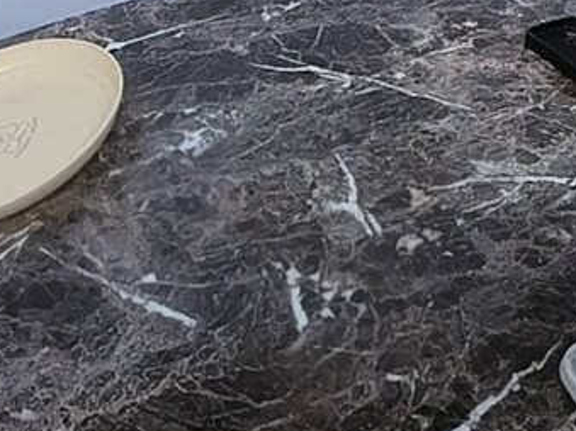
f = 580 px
Camera-to-spot at pixel (233, 408) range? about 25.9 centimeters
What depth does the camera see the spot at pixel (163, 150) at? about 38.1 centimeters
Tell me how far it is between the spot at pixel (512, 73) and the spot at pixel (233, 408). about 32.5 centimeters
Distance of the spot at pixel (522, 282) from the lens? about 29.3 centimeters
The spot at pixel (558, 296) and the spot at pixel (393, 4): which is further from the camera? the spot at pixel (393, 4)
Quick one: depth of the spot at pixel (512, 73)? about 42.1 centimeters
